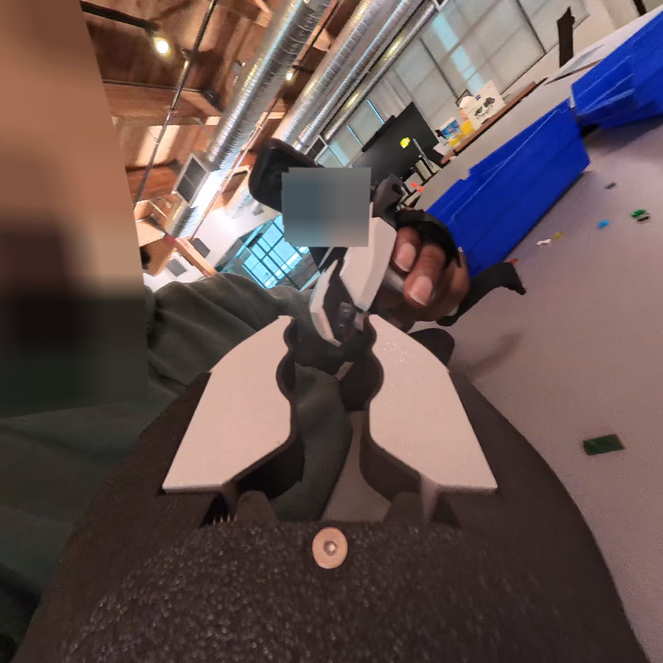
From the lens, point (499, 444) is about 2.8 in away.
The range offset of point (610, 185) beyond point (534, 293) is 2.6 in.
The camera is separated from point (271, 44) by 121.7 in.
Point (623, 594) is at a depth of 4.8 in.
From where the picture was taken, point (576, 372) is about 8.6 in away.
